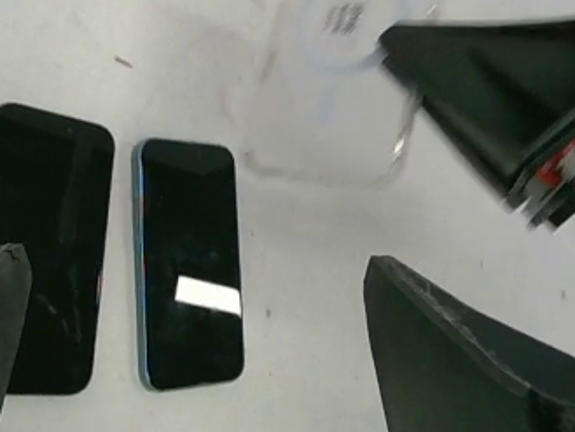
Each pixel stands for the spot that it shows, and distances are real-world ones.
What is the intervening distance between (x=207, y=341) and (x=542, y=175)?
230mm

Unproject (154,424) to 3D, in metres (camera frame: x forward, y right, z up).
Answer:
(0.386, -0.075, -0.117)

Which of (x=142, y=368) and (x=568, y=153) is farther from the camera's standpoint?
(x=142, y=368)

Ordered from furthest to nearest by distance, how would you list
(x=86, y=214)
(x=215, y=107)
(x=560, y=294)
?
1. (x=560, y=294)
2. (x=215, y=107)
3. (x=86, y=214)

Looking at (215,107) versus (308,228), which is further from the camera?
(308,228)

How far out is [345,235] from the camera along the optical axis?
0.514m

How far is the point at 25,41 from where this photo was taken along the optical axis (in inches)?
14.18

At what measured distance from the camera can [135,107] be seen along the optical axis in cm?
40.4

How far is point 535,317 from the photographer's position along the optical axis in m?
0.681

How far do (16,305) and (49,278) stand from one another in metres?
0.219

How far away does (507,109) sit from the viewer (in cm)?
26.8

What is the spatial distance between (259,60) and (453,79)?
227 mm

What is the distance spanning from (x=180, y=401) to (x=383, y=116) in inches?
8.22

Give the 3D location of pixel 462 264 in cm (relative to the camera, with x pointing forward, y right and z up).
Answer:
(61.0, 14.8, -4.1)

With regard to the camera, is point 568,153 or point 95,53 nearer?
point 568,153

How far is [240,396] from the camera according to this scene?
1.409ft

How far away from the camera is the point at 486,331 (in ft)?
0.339

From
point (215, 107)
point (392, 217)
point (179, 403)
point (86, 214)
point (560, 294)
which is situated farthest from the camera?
point (560, 294)

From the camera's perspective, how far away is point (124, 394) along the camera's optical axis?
0.376m

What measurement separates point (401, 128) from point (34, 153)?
0.618 ft

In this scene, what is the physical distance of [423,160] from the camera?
0.594 metres

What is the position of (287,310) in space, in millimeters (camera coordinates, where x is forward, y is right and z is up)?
(465, -1, -63)

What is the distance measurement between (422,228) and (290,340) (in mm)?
173
